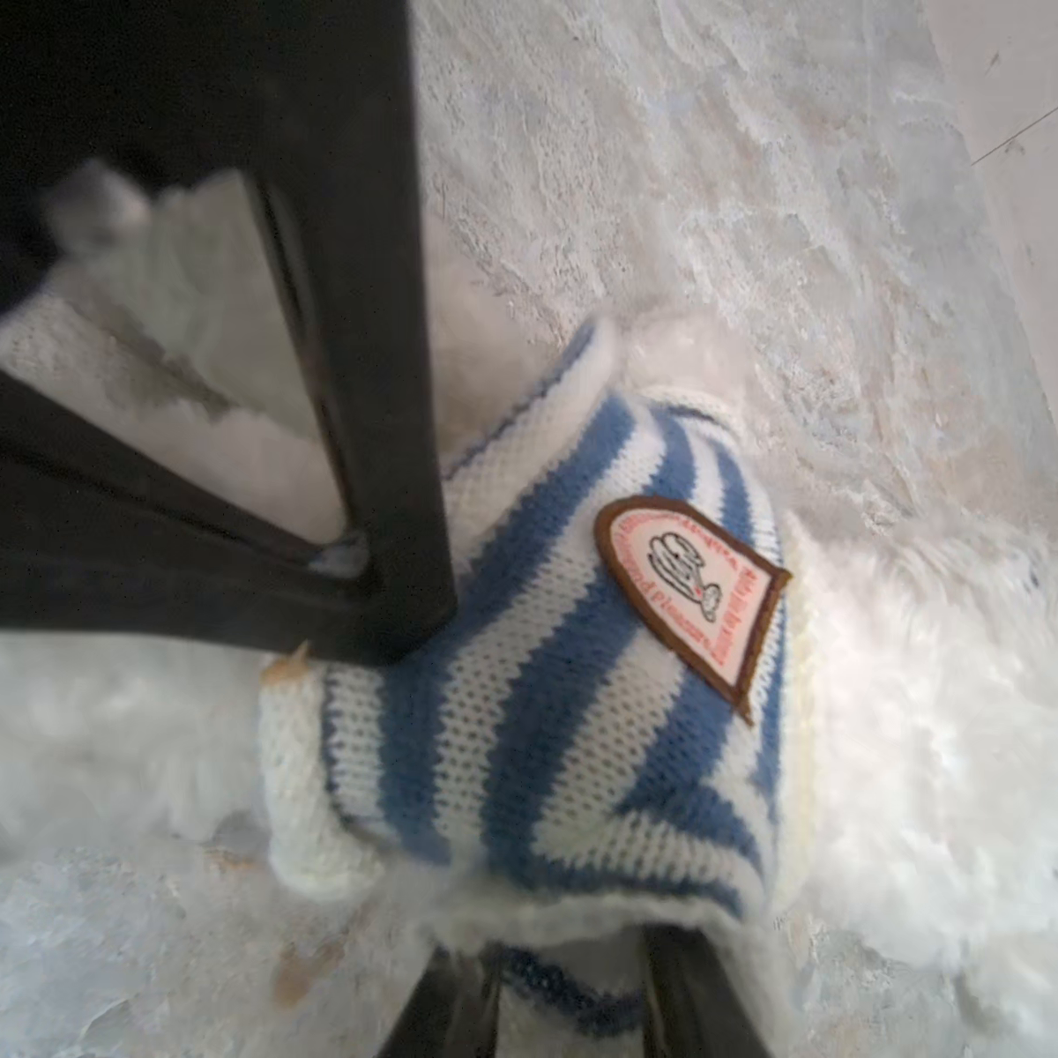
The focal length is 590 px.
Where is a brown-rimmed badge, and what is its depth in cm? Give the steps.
Pixel: (698, 582)
Edges: (615, 502), (763, 643)
Span in the image = sqrt((763 - 615)^2 + (643 - 502)^2) = 204 px
Physical span ≈ 3.4 cm
Distance from the camera = focal length * physical span / span in the image = 590 * 3.4 / 204 = 9.8 cm
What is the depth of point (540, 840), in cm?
7.8
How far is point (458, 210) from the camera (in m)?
0.197
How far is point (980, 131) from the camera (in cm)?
44.8
